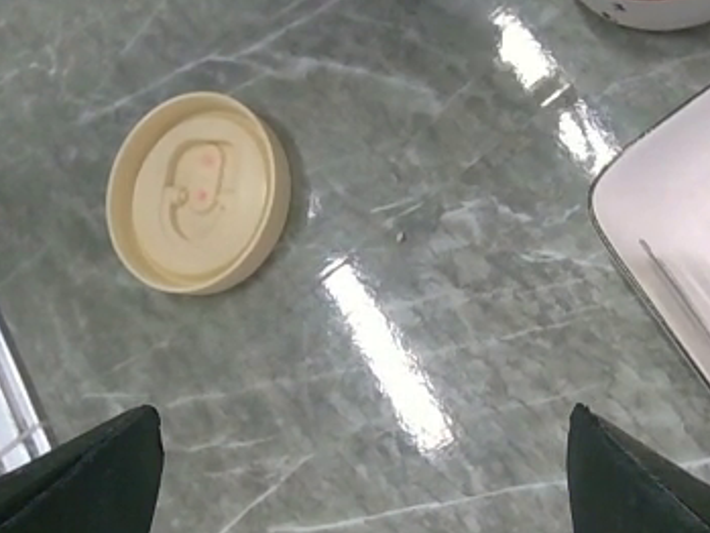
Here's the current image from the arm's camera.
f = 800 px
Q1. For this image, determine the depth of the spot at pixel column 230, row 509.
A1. about 44.1 cm

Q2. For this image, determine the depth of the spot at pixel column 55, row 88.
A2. about 55.2 cm

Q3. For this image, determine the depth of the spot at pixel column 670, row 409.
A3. about 35.4 cm

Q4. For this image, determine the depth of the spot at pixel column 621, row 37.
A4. about 39.5 cm

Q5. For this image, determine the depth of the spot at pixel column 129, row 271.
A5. about 50.0 cm

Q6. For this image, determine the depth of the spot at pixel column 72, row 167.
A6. about 53.4 cm

